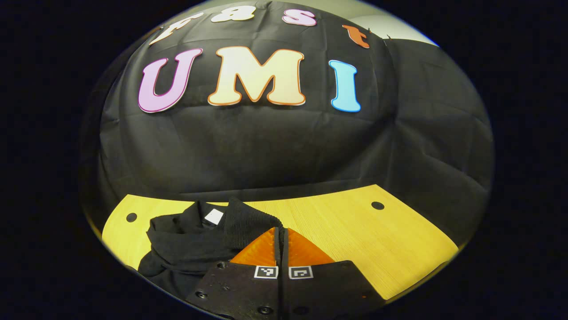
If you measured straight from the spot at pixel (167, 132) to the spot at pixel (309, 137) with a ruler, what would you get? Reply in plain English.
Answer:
They're about 52.6 cm apart.
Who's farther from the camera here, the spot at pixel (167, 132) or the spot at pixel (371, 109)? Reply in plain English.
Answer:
the spot at pixel (371, 109)
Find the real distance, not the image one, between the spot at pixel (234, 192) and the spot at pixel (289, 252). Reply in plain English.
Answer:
About 45.3 cm apart.
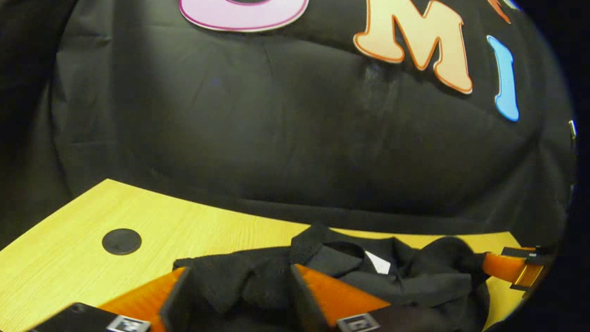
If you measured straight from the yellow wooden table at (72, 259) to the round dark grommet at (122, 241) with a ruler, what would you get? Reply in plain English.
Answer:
They're about 6.9 cm apart.
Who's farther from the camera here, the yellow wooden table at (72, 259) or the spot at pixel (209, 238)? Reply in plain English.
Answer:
the spot at pixel (209, 238)
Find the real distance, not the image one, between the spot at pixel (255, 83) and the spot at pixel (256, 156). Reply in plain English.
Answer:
About 14.7 cm apart.
